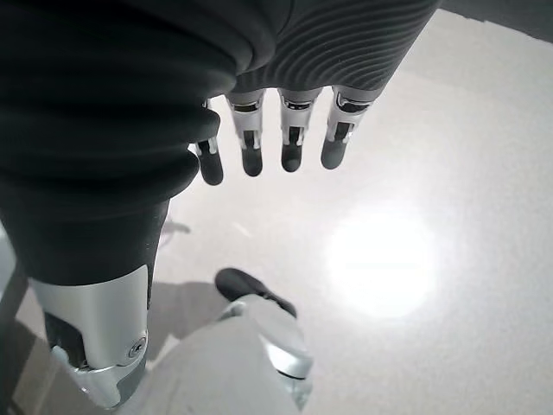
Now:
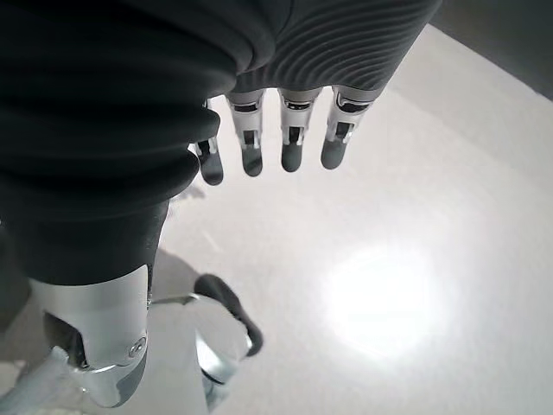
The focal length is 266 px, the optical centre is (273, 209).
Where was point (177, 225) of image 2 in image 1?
[189, 232]
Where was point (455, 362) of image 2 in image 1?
[482, 270]
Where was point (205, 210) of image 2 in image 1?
[211, 209]
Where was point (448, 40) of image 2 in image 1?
out of view
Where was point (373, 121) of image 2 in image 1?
hidden
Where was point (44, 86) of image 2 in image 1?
on the gripper
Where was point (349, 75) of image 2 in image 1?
on the gripper
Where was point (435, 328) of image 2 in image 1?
[454, 246]
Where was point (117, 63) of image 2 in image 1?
on the gripper
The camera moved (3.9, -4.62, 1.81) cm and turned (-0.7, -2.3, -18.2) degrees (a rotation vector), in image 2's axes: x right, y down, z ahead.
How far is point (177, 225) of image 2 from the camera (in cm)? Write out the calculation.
In image 1: (189, 232)
Lens distortion: small
Without the rotation = (189, 232) rotated by (0.7, 2.3, 18.2) degrees = (198, 203)
Parallax in y = 203 - 225 = -22 px
Pixels from centre = 203 - 209 = -6 px
Depth = (focal length * move down - pixels from centre * move ahead) / parallax = (266 * (-4.62) - (-6) * 1.81) / (-22) = (-1228.92 - (-10.86)) / (-22) = -1218.06 / (-22) = 55.4 cm
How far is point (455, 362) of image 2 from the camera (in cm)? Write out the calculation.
In image 1: (482, 270)
Lens distortion: small
Without the rotation = (482, 270) rotated by (0.7, 2.3, 18.2) degrees = (468, 334)
Parallax in y = 334 - 362 = -28 px
Pixels from centre = 334 - 209 = 125 px
Depth = (focal length * move down - pixels from centre * move ahead) / parallax = (266 * (-4.62) - 125 * 1.81) / (-28) = (-1228.92 - 226.25) / (-28) = -1455.17 / (-28) = 52.0 cm
